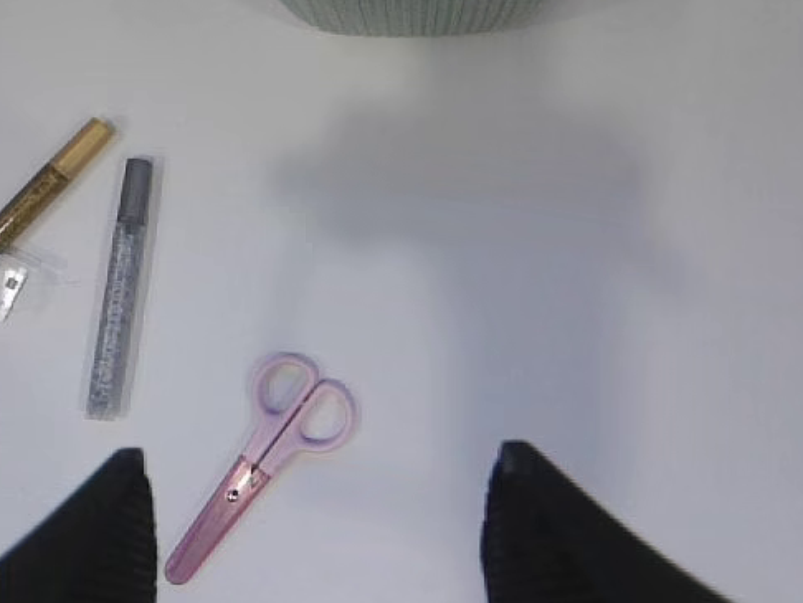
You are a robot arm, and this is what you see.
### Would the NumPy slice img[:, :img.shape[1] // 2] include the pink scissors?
Yes

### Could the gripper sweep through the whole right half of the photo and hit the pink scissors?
No

